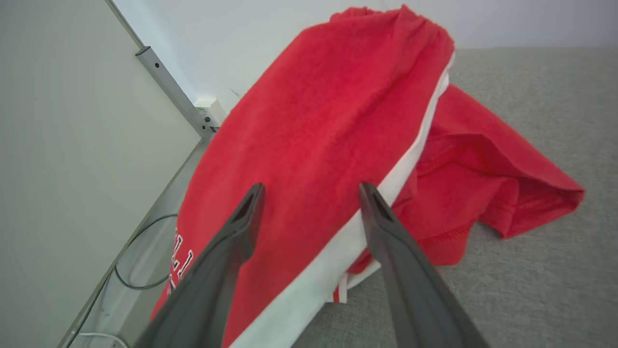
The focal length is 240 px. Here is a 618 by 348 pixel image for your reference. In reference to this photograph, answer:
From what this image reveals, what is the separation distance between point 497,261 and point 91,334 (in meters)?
0.65

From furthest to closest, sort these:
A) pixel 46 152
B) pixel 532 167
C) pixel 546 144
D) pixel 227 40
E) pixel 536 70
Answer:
pixel 227 40, pixel 46 152, pixel 536 70, pixel 546 144, pixel 532 167

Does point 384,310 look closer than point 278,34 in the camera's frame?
Yes

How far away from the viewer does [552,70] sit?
0.17 meters

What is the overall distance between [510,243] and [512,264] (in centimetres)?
1.0

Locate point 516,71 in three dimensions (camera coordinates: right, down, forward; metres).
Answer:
(0.169, -0.092, 0.180)

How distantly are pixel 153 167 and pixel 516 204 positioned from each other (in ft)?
2.30

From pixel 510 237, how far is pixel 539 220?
16 millimetres

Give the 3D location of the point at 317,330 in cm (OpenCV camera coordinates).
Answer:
(0.5, 7.1, 11.3)

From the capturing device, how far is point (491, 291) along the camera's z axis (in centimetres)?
9.9

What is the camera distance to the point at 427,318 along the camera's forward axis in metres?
0.06

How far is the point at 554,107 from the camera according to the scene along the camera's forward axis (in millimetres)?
146

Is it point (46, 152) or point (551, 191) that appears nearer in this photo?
point (551, 191)

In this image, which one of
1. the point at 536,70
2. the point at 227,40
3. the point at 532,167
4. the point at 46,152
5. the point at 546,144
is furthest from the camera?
the point at 227,40

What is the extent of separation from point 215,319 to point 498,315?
0.364 ft

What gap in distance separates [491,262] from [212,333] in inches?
4.67

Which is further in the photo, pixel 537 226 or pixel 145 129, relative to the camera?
pixel 145 129

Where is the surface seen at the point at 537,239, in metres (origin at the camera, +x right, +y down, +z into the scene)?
(0.108, 0.025, 0.104)

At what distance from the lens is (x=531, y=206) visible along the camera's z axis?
10.8 centimetres

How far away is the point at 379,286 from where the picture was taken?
114 millimetres

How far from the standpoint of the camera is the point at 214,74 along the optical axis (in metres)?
0.59

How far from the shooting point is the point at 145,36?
0.55 meters

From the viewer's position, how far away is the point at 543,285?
94 millimetres
